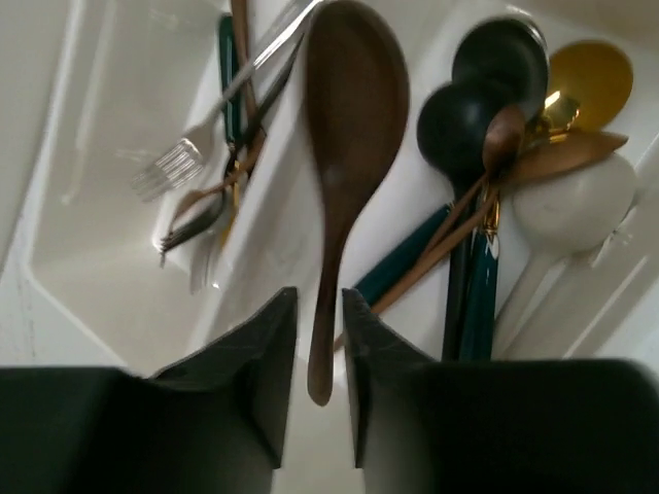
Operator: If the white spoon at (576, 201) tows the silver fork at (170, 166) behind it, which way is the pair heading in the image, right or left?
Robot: right
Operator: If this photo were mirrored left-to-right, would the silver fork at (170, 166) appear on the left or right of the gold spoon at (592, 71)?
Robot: right
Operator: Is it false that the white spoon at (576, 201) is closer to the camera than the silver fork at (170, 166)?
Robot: no
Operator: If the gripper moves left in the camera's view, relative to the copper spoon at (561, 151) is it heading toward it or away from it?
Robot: away from it
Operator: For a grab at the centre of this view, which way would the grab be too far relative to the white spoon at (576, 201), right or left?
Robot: left
